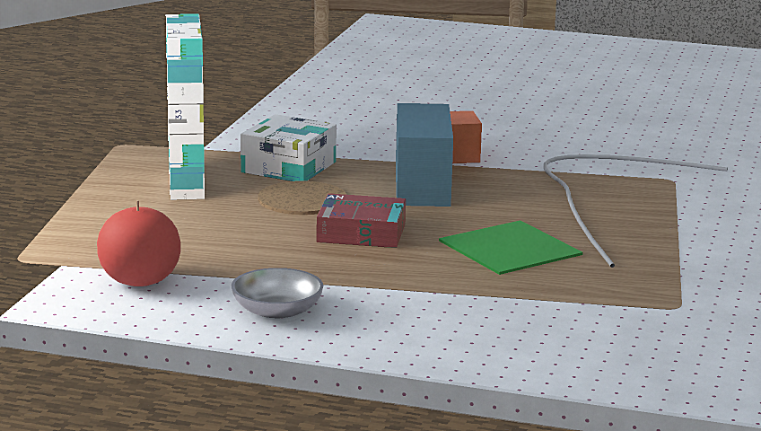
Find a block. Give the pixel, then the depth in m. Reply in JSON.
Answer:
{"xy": [424, 154], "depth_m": 1.919}

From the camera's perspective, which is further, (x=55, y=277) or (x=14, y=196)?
(x=14, y=196)

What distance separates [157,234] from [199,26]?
32.8 centimetres

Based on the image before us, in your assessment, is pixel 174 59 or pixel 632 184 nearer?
pixel 174 59

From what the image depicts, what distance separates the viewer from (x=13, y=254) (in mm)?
3770

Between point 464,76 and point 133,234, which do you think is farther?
point 464,76

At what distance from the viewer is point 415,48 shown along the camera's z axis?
2.542 metres

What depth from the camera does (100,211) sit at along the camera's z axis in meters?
1.904

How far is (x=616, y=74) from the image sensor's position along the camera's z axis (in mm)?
2435

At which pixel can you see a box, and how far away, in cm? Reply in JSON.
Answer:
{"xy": [288, 148], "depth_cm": 199.2}

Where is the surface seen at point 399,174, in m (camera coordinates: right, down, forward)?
(0.021, -0.044, 1.927)

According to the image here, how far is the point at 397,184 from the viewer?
1.939 meters

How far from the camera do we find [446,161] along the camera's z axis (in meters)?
1.922

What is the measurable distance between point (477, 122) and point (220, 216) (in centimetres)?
34.3

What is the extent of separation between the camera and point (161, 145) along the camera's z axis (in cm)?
446.4

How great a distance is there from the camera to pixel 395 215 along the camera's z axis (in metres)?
1.830

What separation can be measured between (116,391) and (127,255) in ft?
5.067

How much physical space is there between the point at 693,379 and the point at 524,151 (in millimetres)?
618

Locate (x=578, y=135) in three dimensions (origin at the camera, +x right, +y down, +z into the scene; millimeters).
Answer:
(239, -97, 2184)
